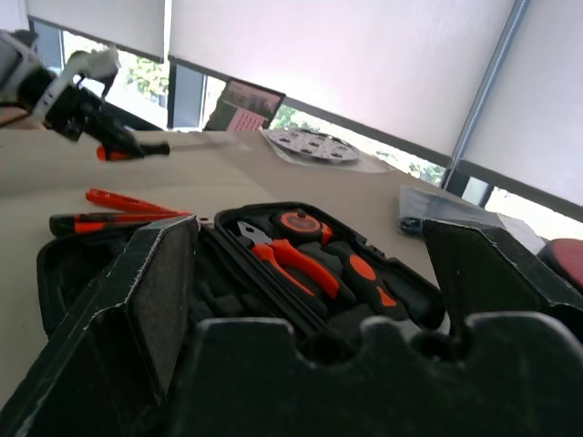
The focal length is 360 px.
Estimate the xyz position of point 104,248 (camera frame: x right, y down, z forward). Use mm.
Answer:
(-161, 26, 314)

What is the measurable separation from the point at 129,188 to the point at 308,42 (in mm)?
743

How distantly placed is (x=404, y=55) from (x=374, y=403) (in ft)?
3.02

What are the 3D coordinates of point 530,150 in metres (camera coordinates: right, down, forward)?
(0.476, -0.132, 0.695)

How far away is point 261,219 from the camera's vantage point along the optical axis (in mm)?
407

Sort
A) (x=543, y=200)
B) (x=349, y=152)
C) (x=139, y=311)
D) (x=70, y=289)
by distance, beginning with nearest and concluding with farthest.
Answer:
(x=139, y=311)
(x=70, y=289)
(x=543, y=200)
(x=349, y=152)

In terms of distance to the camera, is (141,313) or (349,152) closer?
(141,313)

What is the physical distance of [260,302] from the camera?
277 millimetres

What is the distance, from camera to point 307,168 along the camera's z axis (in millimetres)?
696

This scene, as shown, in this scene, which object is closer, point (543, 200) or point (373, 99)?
point (543, 200)

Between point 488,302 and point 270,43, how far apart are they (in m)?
1.15

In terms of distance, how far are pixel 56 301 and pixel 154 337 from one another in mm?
219

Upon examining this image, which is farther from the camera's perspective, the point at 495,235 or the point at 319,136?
the point at 319,136

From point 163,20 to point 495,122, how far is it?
128.7cm

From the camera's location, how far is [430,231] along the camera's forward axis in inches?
3.72

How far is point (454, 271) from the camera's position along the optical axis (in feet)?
0.28

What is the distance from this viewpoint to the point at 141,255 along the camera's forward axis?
0.07m

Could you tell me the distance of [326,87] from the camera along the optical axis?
3.152 feet

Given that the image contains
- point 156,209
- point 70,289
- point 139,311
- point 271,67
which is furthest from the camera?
point 271,67

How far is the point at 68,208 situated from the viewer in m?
0.39

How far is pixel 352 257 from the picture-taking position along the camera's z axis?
0.36m

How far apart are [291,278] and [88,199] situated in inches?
9.75

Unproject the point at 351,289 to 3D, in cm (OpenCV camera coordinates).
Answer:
(5.6, 6.3, 31.8)
